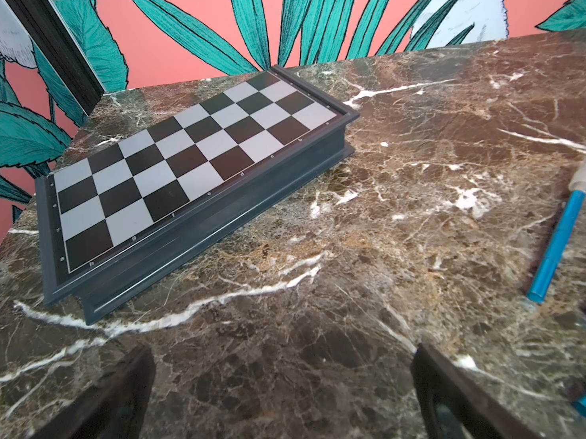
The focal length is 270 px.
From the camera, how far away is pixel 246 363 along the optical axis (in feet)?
0.52

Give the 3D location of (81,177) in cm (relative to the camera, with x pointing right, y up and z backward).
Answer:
(-17.4, 3.2, -21.1)

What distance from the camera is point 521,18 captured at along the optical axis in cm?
36.6

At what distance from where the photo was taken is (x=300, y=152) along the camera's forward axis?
20.8 cm

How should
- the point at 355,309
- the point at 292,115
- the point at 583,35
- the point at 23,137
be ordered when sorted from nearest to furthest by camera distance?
1. the point at 355,309
2. the point at 292,115
3. the point at 23,137
4. the point at 583,35

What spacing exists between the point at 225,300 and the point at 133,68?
375mm

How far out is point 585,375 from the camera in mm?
145

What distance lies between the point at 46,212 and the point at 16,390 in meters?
0.11

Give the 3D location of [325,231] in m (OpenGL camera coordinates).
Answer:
(0.024, -0.008, -0.207)

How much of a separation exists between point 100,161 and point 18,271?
10.4 cm

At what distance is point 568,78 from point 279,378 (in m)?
0.40

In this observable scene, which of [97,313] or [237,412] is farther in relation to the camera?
[97,313]

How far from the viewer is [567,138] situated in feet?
0.79

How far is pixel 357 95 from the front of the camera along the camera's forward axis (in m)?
0.31

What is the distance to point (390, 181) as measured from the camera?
230mm

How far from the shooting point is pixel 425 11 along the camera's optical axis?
0.35 meters

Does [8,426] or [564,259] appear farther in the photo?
[564,259]

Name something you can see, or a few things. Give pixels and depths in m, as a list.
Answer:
- board (187,174): 0.202 m
- blue knives (558,240): 0.179 m
